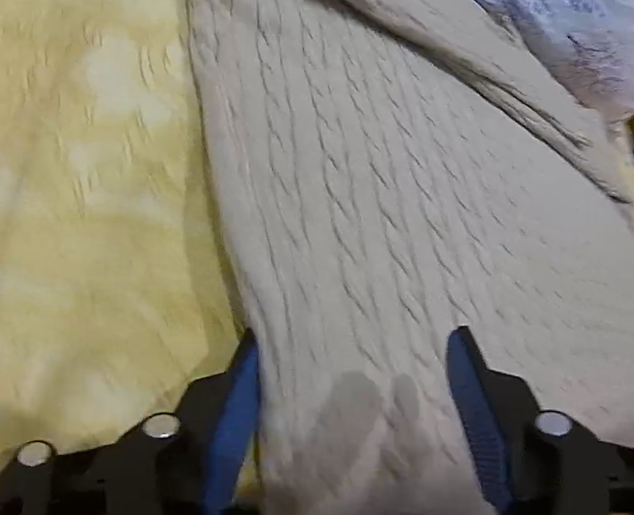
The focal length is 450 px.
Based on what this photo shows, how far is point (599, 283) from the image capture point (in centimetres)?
28.5

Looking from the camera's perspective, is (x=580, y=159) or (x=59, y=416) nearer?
(x=59, y=416)

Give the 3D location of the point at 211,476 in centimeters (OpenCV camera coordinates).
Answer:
(-2.0, 4.0, 7.3)

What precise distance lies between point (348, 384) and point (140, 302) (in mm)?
64

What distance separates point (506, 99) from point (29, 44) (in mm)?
311

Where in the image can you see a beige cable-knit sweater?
[400, 190]

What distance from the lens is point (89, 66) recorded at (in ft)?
0.419

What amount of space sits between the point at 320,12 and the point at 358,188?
0.114 metres

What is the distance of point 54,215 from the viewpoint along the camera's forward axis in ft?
0.347

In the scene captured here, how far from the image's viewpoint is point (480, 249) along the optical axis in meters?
0.201

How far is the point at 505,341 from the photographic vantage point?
184 millimetres

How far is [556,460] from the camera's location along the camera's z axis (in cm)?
6.6

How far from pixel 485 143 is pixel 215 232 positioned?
0.196 m

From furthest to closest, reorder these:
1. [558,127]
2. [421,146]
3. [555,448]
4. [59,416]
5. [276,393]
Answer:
[558,127]
[421,146]
[276,393]
[59,416]
[555,448]

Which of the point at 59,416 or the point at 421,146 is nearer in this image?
the point at 59,416

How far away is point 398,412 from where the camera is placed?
0.448 ft

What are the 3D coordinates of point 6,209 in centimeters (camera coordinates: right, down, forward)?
(-8.2, -1.1, 9.8)

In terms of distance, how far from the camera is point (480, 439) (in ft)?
0.281
